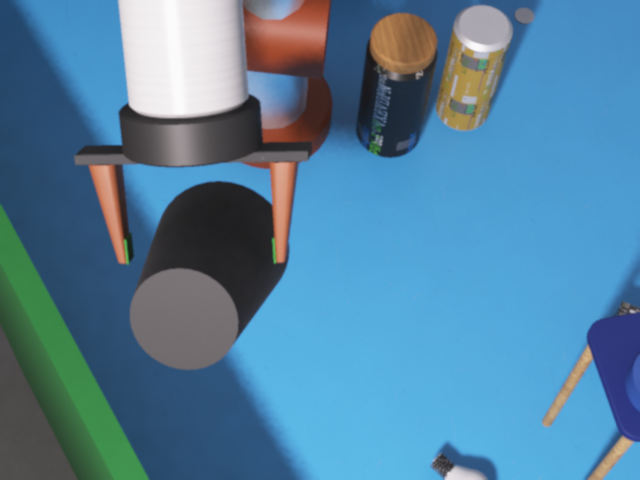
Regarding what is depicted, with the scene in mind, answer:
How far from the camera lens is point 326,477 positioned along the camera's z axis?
3.293 feet

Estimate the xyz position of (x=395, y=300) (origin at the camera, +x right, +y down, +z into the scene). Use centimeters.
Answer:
(6.8, 5.5, 108.5)

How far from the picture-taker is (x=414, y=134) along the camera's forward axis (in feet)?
3.707

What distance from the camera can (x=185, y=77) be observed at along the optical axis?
0.621 m

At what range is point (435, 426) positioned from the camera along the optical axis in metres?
1.029

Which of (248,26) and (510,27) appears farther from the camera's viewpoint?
(510,27)

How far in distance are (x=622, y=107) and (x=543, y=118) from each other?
0.083 m

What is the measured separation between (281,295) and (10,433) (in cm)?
106.0

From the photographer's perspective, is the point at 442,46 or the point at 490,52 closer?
the point at 490,52

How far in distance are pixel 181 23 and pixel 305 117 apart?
0.525 meters

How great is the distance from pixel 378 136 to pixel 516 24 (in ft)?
0.752

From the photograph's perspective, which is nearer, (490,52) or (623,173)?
(490,52)

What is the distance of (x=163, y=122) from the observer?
2.050ft

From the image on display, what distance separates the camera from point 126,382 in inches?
40.78

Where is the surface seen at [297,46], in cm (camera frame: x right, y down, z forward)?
(-1.9, -16.2, 100.2)

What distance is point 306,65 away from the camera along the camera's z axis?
101.6 centimetres

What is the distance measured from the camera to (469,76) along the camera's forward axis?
109.5 cm
